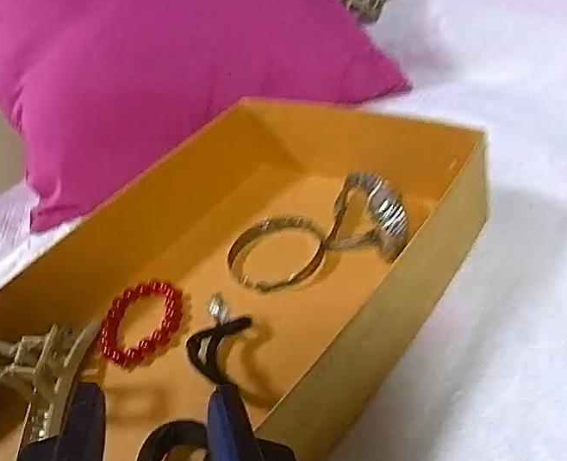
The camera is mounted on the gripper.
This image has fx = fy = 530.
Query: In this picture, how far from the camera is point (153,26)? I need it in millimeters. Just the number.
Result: 436
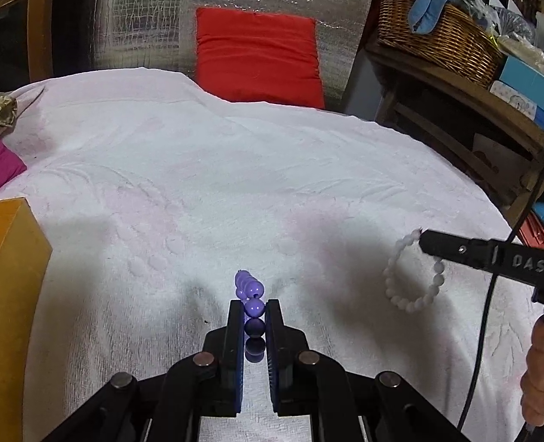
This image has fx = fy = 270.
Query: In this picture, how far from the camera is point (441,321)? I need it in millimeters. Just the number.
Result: 210
